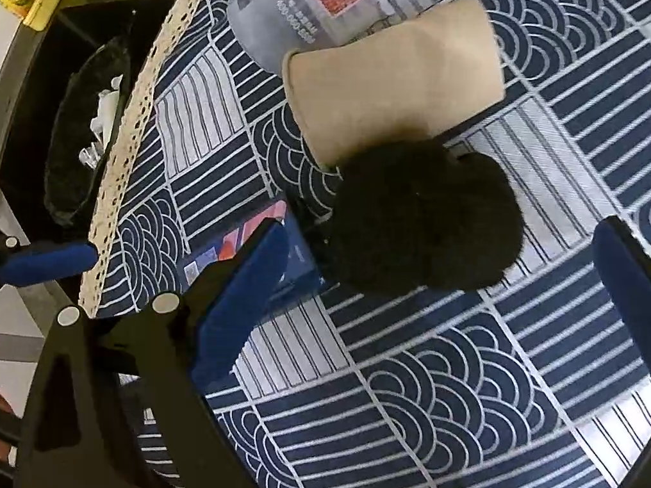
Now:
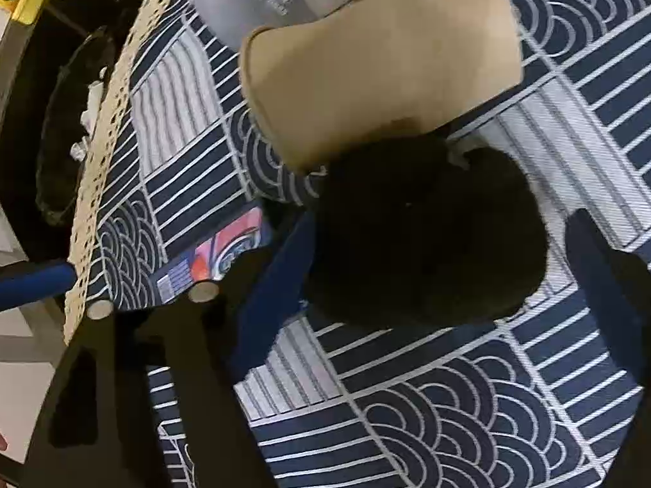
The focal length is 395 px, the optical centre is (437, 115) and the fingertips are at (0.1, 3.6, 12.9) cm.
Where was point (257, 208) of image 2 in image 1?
[282, 201]
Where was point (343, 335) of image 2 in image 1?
[351, 312]
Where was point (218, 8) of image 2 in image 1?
[255, 33]
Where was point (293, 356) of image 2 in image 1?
[306, 332]
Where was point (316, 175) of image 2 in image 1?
[331, 176]
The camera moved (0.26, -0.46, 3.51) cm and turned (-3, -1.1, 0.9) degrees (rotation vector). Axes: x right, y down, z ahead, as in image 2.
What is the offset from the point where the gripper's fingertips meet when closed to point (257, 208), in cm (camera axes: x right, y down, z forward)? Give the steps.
Match in image 1: (282, 201)
Lens distortion: too large to triangulate
Depth by eye ~ 14.5 cm
Right of the camera ~ -7.3 cm
Down from the camera ~ 3.8 cm
From the fingertips = (right, down, depth) - fingertips = (-7.3, 3.8, 14.5) - (0.1, 3.6, 12.9) = (-7.4, 0.2, 1.6) cm
Between the fingers? no
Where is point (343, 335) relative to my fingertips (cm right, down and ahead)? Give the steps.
Match in image 1: (351, 312)
Lens distortion: too large to triangulate
Depth by eye ~ 14.1 cm
Right of the camera ~ -3.9 cm
Down from the camera ~ 9.1 cm
From the fingertips = (right, down, depth) - fingertips = (-3.9, 9.1, 14.1) - (0.1, 3.6, 12.9) = (-4.0, 5.5, 1.2) cm
Between the fingers? no
